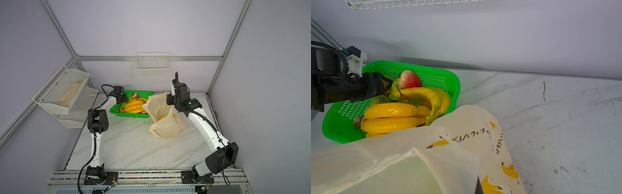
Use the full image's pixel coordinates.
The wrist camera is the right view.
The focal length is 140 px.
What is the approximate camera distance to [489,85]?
493mm

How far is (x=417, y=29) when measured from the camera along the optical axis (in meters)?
0.475

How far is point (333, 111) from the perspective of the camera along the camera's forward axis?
0.436 m

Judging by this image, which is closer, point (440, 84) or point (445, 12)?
point (445, 12)

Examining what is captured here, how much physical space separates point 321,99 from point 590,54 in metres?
0.672

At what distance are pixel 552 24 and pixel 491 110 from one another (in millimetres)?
263

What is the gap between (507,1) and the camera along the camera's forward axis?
0.343m

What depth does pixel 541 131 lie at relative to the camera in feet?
1.292

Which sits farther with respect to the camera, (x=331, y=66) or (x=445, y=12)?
(x=445, y=12)

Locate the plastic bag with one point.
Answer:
(374, 186)

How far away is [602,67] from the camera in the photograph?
42.4 cm

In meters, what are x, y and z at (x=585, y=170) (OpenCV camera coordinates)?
(0.278, 0.161, 0.335)

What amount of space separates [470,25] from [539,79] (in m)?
0.272

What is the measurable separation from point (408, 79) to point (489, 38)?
0.892ft

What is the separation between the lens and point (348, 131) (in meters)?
0.455

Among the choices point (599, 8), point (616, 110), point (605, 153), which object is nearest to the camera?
point (599, 8)

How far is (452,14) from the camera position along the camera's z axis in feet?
1.315

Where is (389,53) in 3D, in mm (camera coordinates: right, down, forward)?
(-317, -167, 603)
